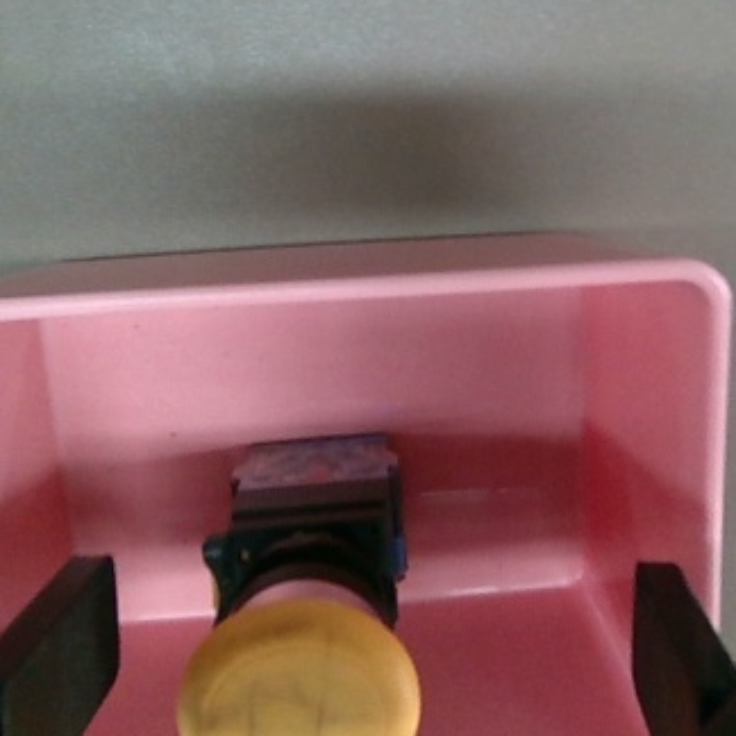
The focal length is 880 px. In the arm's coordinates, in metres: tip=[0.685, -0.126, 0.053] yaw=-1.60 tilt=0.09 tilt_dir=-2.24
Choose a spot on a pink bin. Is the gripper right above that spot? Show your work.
Pink bin: pixel (23, 421)
Going straight down, the gripper lands at: (384, 584)
Gap right in the image: about -0.077 m
Gap up in the image: about 0.022 m
Image right, in the arm's axes = (cos(yaw), sin(yaw)) = (cos(-1.60), sin(-1.60)) = (-0.029, -1.000)
Image up, in the arm's axes = (-sin(yaw), cos(yaw)) = (1.000, -0.029)
Move = gap right * image right + gap up * image up = -0.077 * (-0.029, -1.000) + 0.022 * (1.000, -0.029) = (0.024, 0.076) m
New position = tip + move = (0.685, -0.126) + (0.024, 0.076) = (0.709, -0.050) m
Distance to move = sqrt(0.024^2 + 0.076^2) = 0.080 m
Lined up (within 0.02 m)? 0.080 >= 0.02, so no
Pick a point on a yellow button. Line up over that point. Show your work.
Yellow button: pixel (303, 691)
Going straight down, the gripper lands at: (384, 584)
Gap right in the image: about -0.013 m
Gap up in the image: about -0.002 m
Image right, in the arm's axes = (cos(yaw), sin(yaw)) = (cos(-1.60), sin(-1.60)) = (-0.029, -1.000)
Image up, in the arm's axes = (-sin(yaw), cos(yaw)) = (1.000, -0.029)
Move = gap right * image right + gap up * image up = -0.013 * (-0.029, -1.000) + (-0.002) * (1.000, -0.029) = (-0.002, 0.013) m
New position = tip + move = (0.685, -0.126) + (-0.002, 0.013) = (0.683, -0.113) m
Distance to move = sqrt((-0.002)^2 + 0.013^2) = 0.013 m
Lined up already (within 0.02 m)? 0.013 < 0.02, so yes
